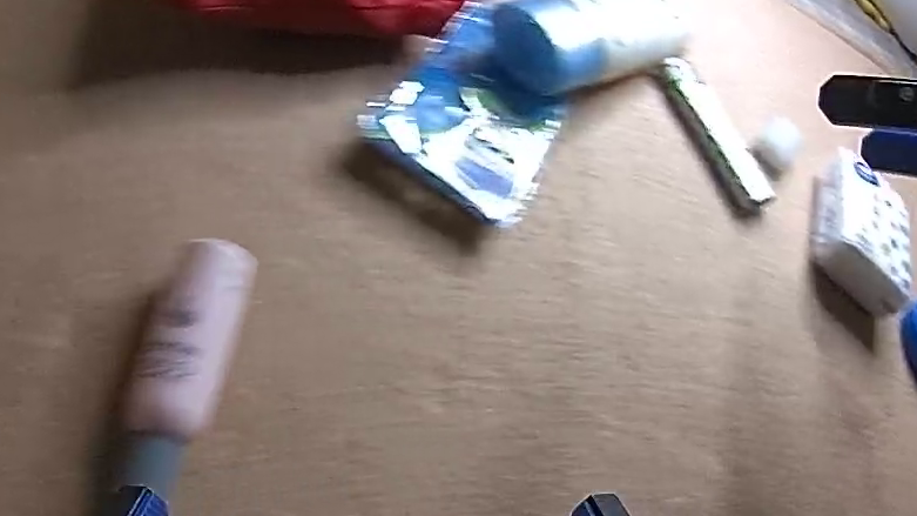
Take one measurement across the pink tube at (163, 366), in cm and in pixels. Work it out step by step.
Actual span: about 2.6 cm
Edge pixels: (131, 355), (223, 386)
Span in pixels = sqrt((223 - 131)^2 + (386 - 355)^2) = 97 px
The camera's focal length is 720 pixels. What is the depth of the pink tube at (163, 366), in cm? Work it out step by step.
Distance from the camera = focal length * actual span / span in pixels = 720 * 2.6 / 97 = 19.3 cm
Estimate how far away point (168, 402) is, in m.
0.173
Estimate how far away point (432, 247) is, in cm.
23.7
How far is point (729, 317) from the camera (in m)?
0.267
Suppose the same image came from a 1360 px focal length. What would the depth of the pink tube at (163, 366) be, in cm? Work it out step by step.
Distance from the camera = focal length * actual span / span in pixels = 1360 * 2.6 / 97 = 36.5 cm
